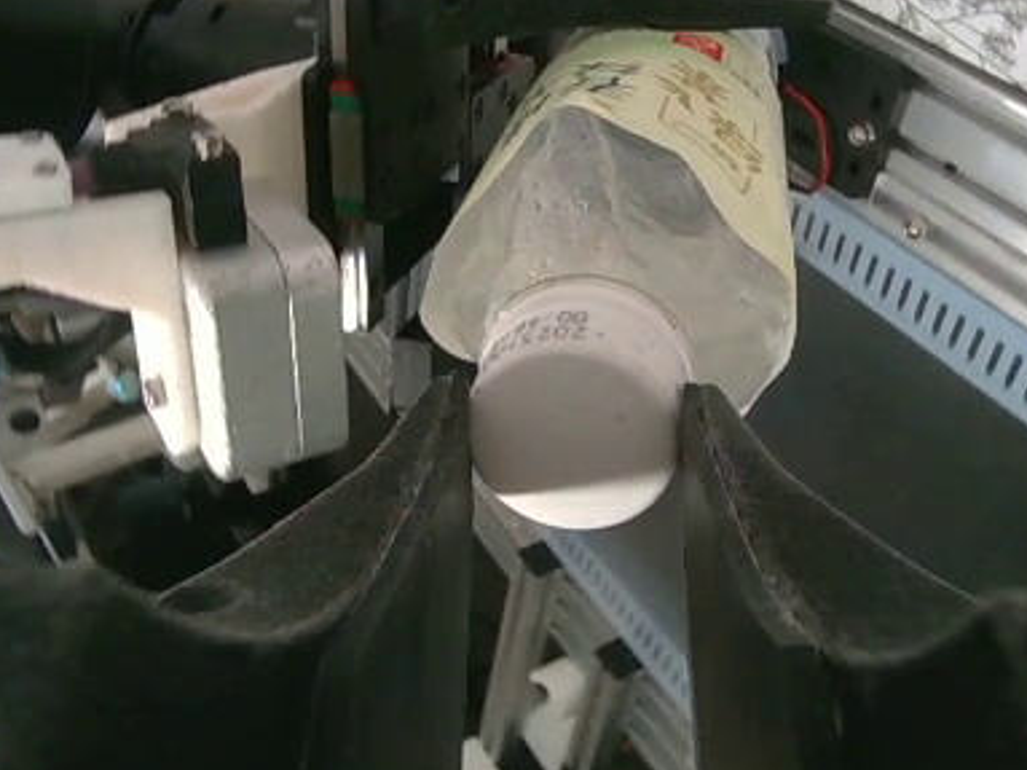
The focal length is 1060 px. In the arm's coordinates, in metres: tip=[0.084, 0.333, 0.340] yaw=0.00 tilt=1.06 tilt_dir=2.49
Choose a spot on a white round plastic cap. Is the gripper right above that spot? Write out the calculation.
White round plastic cap: at (585, 449)
Going straight down, the gripper lands at: (582, 399)
Gap right in the image ≈ 0.005 m
Gap up in the image ≈ -0.005 m
Image right, in the arm's axes = (cos(yaw), sin(yaw)) = (cos(0.00), sin(0.00)) = (1.000, 0.000)
Image up, in the arm's axes = (-sin(yaw), cos(yaw)) = (0.000, 1.000)
Move = gap right · image right + gap up · image up = 0.005 · (1.000, 0.000) + (-0.005) · (0.000, 1.000) = (0.005, -0.005) m
Goal = tip + move = (0.084, 0.333) + (0.005, -0.005) = (0.089, 0.328) m
Length of the move = √(0.005² + (-0.005)²) = 0.007 m
Lined up (within 0.02 m)? 0.007 < 0.02, so yes
